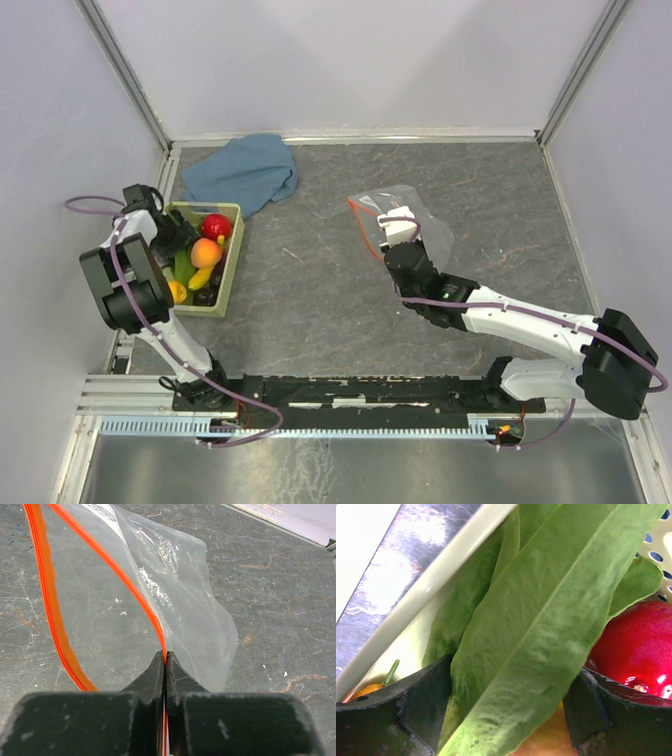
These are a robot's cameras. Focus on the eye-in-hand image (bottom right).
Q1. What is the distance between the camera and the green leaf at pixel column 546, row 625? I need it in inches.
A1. 3.3

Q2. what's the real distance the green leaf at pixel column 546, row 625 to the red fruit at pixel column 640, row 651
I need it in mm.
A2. 69

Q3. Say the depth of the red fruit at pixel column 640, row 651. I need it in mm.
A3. 116

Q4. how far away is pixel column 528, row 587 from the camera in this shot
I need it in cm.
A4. 8.6

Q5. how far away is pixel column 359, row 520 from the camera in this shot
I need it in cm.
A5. 11.3

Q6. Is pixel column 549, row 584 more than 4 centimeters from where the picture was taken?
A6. Yep

